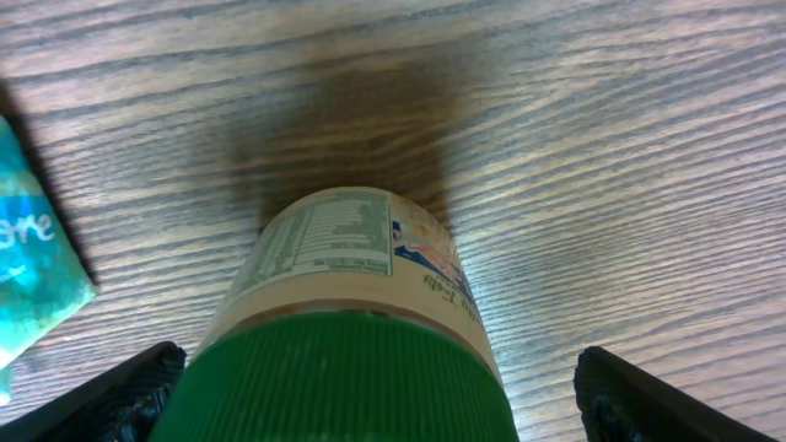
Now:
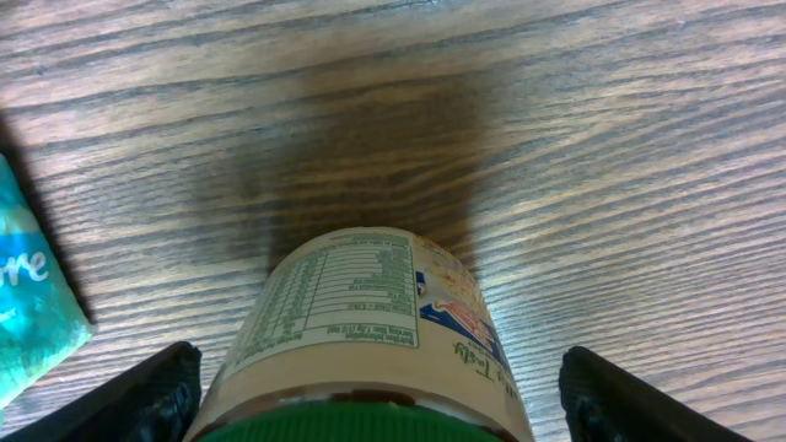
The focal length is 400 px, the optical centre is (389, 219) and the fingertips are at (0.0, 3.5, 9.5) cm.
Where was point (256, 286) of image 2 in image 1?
[247, 246]
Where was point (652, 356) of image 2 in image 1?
[611, 306]
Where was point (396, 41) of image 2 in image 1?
[373, 13]
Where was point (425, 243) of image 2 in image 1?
[402, 200]
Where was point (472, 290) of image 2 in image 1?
[445, 242]
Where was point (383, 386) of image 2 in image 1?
[359, 303]
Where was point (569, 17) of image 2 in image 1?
out of view
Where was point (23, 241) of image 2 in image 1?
[30, 203]
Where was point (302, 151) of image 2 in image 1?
[289, 118]
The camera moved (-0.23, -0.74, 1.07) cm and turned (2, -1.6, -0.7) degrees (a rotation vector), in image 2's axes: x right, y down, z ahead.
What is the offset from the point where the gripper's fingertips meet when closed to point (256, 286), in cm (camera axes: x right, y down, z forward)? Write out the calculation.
Same point in image 1: (247, 246)
Lens distortion: small
Without the rotation = (247, 246) rotated by (-2, 1.6, 0.7) degrees = (259, 258)
Shift in y = 258 - 286 = -28 px
Pixels from centre = 258 - 219 = 39 px
Depth = (focal length · move down - pixels from centre · move ahead) / shift = (400 · (-0.74) - 39 · 1.07) / (-28) = (-296 - 41.73) / (-28) = -337.73 / (-28) = 12.1 cm
Right of the camera = (x - centre x) · depth / focal length = (256 - 389) · 12.1 / 400 = -4.0 cm
Down from the camera = (y - centre y) · depth / focal length = (286 - 219) · 12.1 / 400 = 2.0 cm
Offset = (right, down, depth) - fingertips = (-4.0, 2.0, 12.1) - (0.0, 3.5, 9.5) = (-4.0, -1.5, 2.6) cm
Between the fingers? no
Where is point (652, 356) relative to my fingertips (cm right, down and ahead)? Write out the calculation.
Same point in image 1: (611, 306)
Lens distortion: small
Without the rotation = (611, 306) rotated by (-2, 1.6, 0.7) degrees = (627, 325)
Shift in y = 325 - 356 = -31 px
Pixels from centre = 325 - 219 = 106 px
Depth = (focal length · move down - pixels from centre · move ahead) / shift = (400 · (-0.74) - 106 · 1.07) / (-31) = (-296 - 113.42) / (-31) = -409.42 / (-31) = 13.2 cm
Right of the camera = (x - centre x) · depth / focal length = (652 - 389) · 13.2 / 400 = 8.7 cm
Down from the camera = (y - centre y) · depth / focal length = (356 - 219) · 13.2 / 400 = 4.5 cm
Offset = (right, down, depth) - fingertips = (8.7, 4.5, 13.2) - (0.0, 3.5, 9.5) = (8.7, 1.0, 3.7) cm
Between the fingers? no
